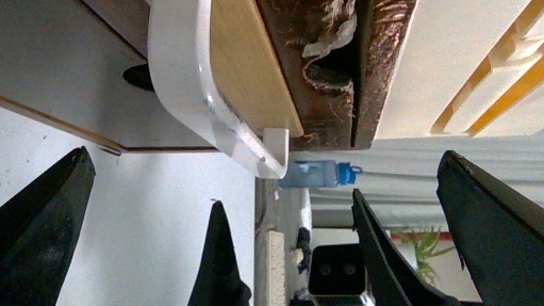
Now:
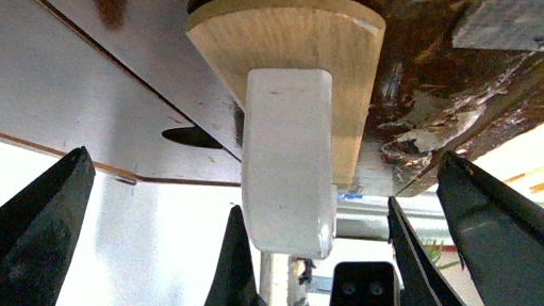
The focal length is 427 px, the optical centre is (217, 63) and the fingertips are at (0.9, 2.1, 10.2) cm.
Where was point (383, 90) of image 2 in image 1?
out of view
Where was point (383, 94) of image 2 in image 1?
[267, 3]
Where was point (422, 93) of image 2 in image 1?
[295, 0]
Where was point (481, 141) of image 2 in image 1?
[374, 58]
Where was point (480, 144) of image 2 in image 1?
[375, 61]
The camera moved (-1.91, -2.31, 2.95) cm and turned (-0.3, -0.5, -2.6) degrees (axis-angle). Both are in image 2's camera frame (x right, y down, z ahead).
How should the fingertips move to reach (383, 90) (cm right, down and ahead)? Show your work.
Match in image 1: out of view, so can't triangulate
Estimated depth ≈ 8.8 cm
Right of the camera = (x − centre x) × depth ÷ focal length = (383 − 217) × 8.8 ÷ 427 = 3.4 cm
Down from the camera = (y − centre y) × depth ÷ focal length = (90 − 63) × 8.8 ÷ 427 = 0.6 cm
Offset = (right, down, depth) − fingertips = (3.4, 0.6, 8.8) − (0.9, 2.1, 10.2) = (2.5, -1.5, -1.4) cm
Between the fingers? no
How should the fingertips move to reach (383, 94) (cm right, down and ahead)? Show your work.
Match in image 1: (267, 3)
Lens distortion: small
With the camera's turn undone = (267, 3) rotated by (0.3, 0.5, 2.6) degrees = (274, 3)
Shift in x = 274 − 383 = -109 px
Pixels from centre = 274 − 217 = 57 px
Depth = (focal length × move right − pixels from centre × move ahead) ÷ shift = (427 × (-1.91) − 57 × 2.95) ÷ (-109) = (-815.57 − 168.15) ÷ (-109) = -983.72 ÷ (-109) = 9.0 cm
Right of the camera = (x − centre x) × depth ÷ focal length = (383 − 217) × 9.0 ÷ 427 = 3.5 cm
Down from the camera = (y − centre y) × depth ÷ focal length = (94 − 63) × 9.0 ÷ 427 = 0.7 cm
Offset = (right, down, depth) − fingertips = (3.5, 0.7, 9.0) − (0.9, 2.1, 10.2) = (2.6, -1.4, -1.2) cm
Between the fingers? no
